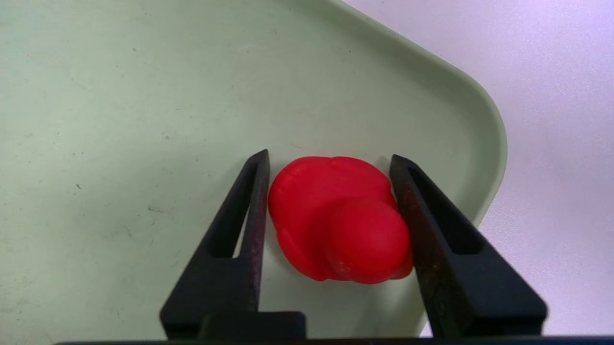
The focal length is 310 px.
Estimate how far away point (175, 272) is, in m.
0.127
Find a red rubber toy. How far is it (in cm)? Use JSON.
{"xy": [336, 221], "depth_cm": 10.4}
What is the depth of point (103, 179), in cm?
12.8
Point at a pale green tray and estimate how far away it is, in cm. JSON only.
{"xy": [431, 95], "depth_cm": 13.2}
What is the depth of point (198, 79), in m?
0.131
